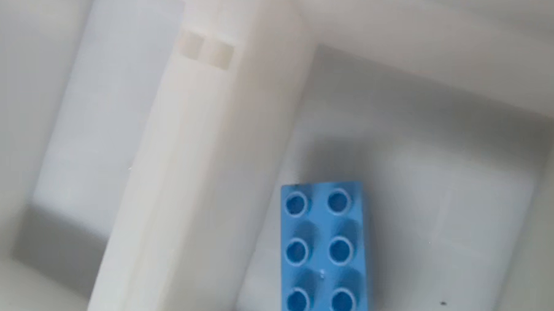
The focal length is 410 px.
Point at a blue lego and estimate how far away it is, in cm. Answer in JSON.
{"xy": [327, 284], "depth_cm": 15.1}
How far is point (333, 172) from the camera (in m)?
0.17
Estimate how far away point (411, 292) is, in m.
0.16
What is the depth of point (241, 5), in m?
0.11
